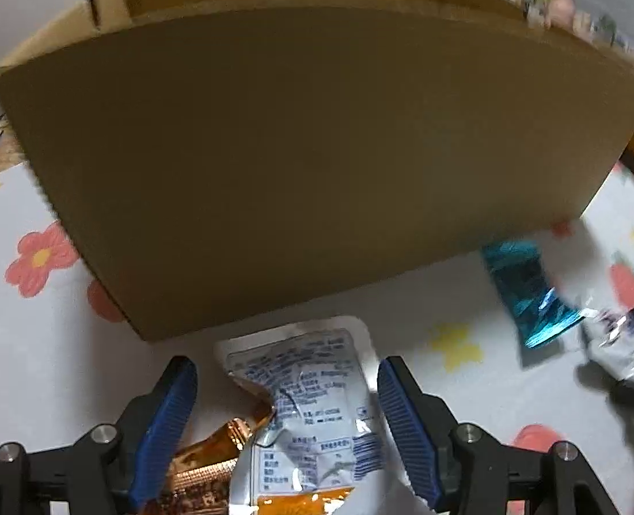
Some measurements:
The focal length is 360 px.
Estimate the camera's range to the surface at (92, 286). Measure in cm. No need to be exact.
About 15 centimeters from the camera.
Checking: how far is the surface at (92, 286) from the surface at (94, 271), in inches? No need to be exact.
Just about 3 inches.
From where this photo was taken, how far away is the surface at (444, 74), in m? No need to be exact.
Estimated at 0.08 meters.
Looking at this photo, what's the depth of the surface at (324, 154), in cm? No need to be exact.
9 centimeters.
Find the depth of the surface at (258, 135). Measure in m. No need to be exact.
It's roughly 0.08 meters from the lens.
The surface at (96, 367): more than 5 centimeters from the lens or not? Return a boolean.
True
